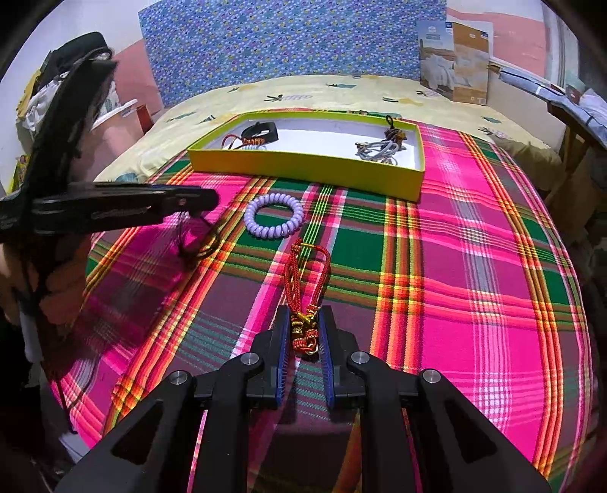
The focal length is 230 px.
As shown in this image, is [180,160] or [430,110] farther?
[430,110]

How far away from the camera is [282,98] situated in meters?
0.815

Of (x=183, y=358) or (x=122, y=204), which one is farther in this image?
(x=183, y=358)

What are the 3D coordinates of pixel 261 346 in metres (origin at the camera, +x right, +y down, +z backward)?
(-0.016, 0.035, -0.084)

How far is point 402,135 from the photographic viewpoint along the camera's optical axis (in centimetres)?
25.5

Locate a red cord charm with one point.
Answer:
[304,334]

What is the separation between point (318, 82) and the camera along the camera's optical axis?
3.345 ft

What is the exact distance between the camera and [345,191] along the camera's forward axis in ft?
0.702

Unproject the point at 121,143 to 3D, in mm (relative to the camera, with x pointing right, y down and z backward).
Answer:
(-837, -515, -743)

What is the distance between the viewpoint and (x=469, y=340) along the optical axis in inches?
4.39

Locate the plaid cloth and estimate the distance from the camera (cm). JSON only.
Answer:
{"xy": [474, 266], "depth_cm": 14.7}

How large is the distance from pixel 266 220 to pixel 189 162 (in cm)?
20.4

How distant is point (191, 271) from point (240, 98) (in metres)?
1.061

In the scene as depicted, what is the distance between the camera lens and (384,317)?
5.18 inches

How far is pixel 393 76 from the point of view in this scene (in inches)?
43.71

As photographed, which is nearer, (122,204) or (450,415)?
(450,415)

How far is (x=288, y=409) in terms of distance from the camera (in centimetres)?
10.1

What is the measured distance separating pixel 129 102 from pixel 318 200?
48.76 inches

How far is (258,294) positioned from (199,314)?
0.043 meters
